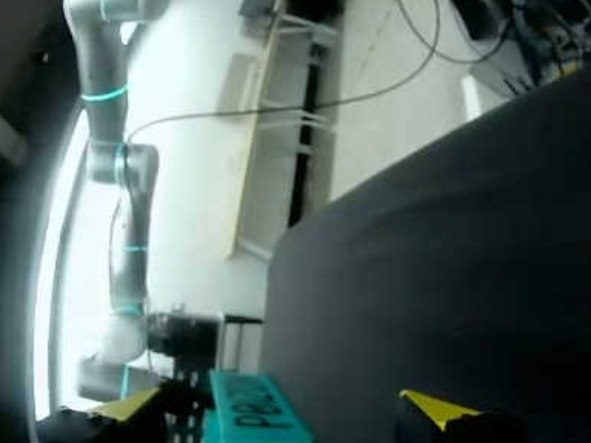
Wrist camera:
[request] what is distance of the spot at pixel (x=413, y=382) to the camera
A) 2.9 inches B) 5.7 inches C) 1.4 inches D) 11.2 inches
[reply] D
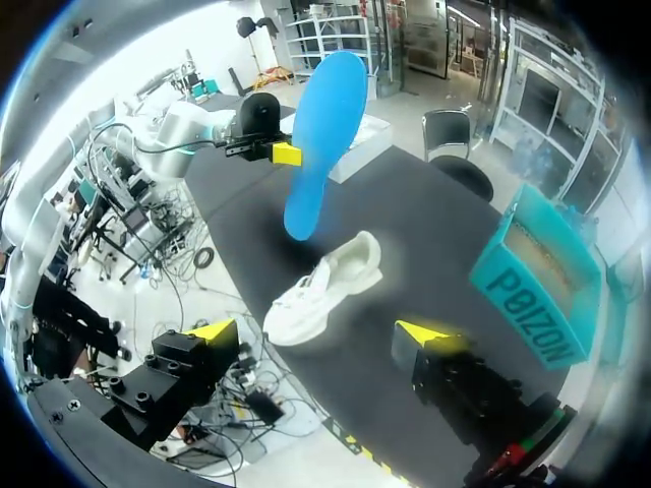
[request] what is distance of the shoe @ (x=323, y=287) to the camera
A) 6.2 inches B) 13.7 inches C) 9.2 inches D) 4.2 inches
[reply] B
